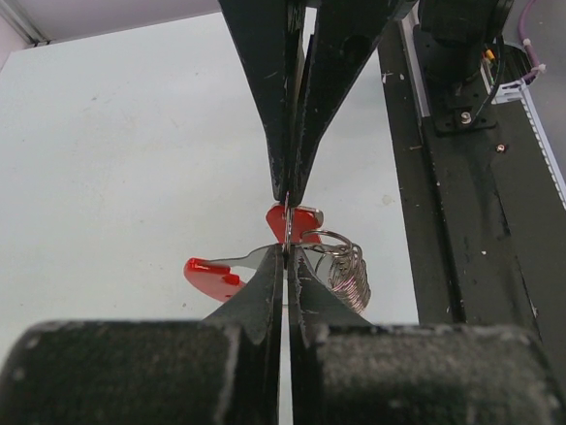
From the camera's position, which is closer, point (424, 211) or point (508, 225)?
point (508, 225)

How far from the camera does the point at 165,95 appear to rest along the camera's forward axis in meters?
0.597

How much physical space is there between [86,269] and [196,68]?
1.148 ft

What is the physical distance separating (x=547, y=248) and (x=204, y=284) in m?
0.349

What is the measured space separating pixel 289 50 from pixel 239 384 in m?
0.093

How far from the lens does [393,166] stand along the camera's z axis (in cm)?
45.5

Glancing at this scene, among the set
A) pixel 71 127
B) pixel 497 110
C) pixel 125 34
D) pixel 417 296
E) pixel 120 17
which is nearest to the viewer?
pixel 417 296

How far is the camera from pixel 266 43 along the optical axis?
0.104 m

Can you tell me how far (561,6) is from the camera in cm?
51.1

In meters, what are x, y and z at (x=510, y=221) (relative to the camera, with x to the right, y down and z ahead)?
(0.237, 0.010, 0.388)

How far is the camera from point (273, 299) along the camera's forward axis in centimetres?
9.3

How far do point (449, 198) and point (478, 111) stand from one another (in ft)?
0.386

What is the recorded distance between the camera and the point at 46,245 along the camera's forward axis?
50.5cm

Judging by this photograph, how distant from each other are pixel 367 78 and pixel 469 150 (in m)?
0.180

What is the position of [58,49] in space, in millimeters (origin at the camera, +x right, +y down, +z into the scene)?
(-430, -313, 724)

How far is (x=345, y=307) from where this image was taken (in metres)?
0.088

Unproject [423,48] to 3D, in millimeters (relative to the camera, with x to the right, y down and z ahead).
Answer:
(191, -225, 508)

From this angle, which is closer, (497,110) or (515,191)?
(515,191)

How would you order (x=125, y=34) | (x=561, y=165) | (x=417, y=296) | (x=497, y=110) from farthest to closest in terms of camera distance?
(x=125, y=34) > (x=497, y=110) > (x=561, y=165) > (x=417, y=296)

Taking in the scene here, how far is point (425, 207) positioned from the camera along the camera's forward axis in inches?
16.87

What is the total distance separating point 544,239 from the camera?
0.372 meters

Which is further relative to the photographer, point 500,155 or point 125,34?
point 125,34

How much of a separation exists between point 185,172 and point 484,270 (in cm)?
37.8
